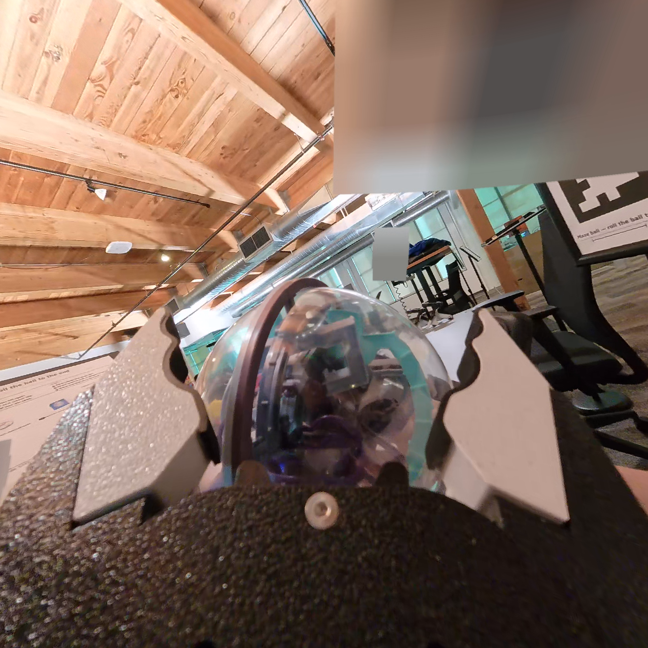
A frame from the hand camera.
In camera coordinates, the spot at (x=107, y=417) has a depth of 71 millimeters.
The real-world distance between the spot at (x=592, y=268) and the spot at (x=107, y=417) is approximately 6025 millimeters.
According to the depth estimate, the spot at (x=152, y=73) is 2189 millimeters from the camera.
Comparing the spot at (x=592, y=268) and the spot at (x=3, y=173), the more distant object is the spot at (x=592, y=268).
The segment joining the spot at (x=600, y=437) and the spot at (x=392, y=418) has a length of 1466 millimeters.
